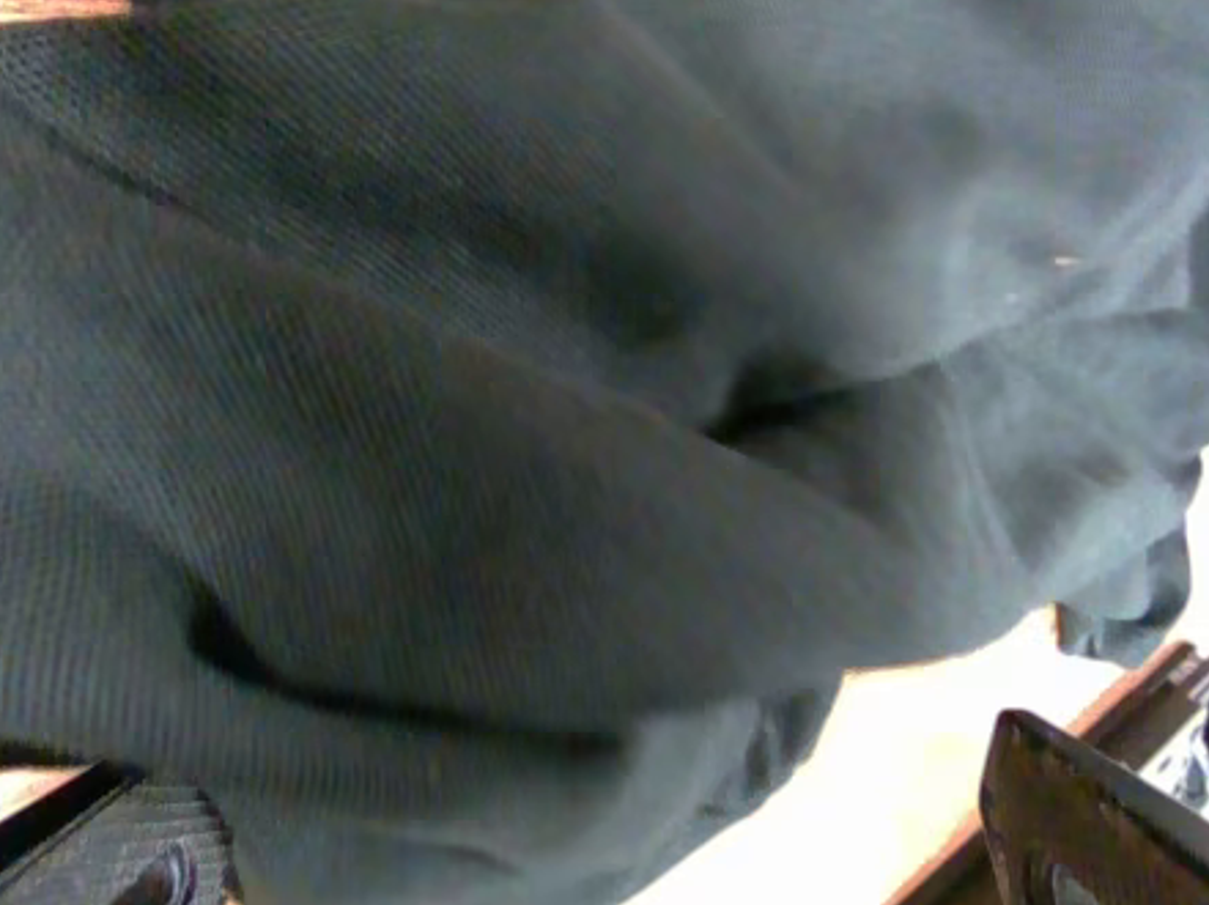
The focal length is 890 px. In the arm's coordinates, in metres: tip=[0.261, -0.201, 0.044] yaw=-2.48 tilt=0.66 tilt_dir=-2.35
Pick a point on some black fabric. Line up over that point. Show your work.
Black fabric: pixel (481, 352)
Spot straight below the gripper: (591, 737)
Gap right in the image ≈ -0.005 m
Gap up in the image ≈ 0.042 m
Image right, in the arm's axes = (cos(yaw), sin(yaw)) = (cos(-2.48), sin(-2.48)) = (-0.789, -0.614)
Image up, in the arm's axes = (-sin(yaw), cos(yaw)) = (0.614, -0.789)
Move = gap right * image right + gap up * image up = -0.005 * (-0.789, -0.614) + 0.042 * (0.614, -0.789) = (0.030, -0.030) m
Goal = tip + move = (0.261, -0.201) + (0.030, -0.030) = (0.291, -0.231) m
Length of the move = sqrt(0.030^2 + (-0.030)^2) = 0.042 m
Lined up before moving (within 0.02 m)? 0.042 >= 0.02, so no
